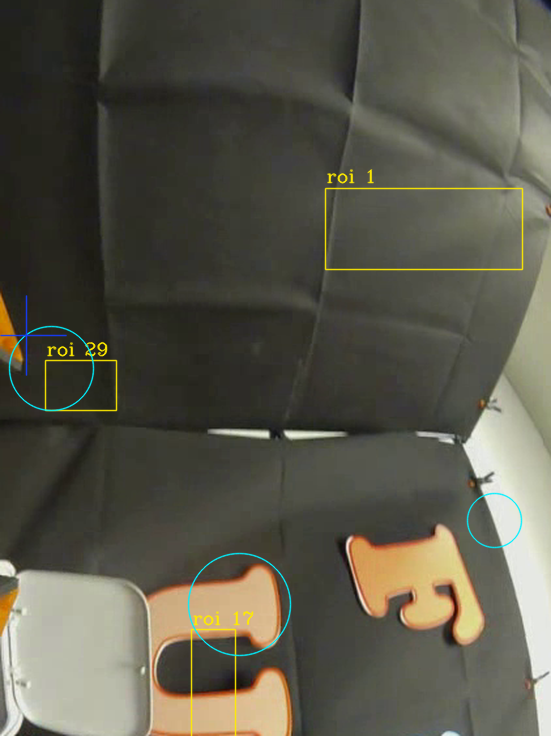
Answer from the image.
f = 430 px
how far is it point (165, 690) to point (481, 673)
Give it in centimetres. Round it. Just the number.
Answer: 75
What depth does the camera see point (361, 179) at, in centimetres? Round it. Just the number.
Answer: 64
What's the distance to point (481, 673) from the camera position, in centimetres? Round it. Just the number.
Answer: 62
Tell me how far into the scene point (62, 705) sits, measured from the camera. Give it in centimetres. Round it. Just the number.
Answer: 32
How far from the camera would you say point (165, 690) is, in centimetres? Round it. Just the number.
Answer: 51
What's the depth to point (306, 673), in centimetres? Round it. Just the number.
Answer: 58
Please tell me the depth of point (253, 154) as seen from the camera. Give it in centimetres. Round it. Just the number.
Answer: 58
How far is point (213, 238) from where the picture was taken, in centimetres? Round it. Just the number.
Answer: 65
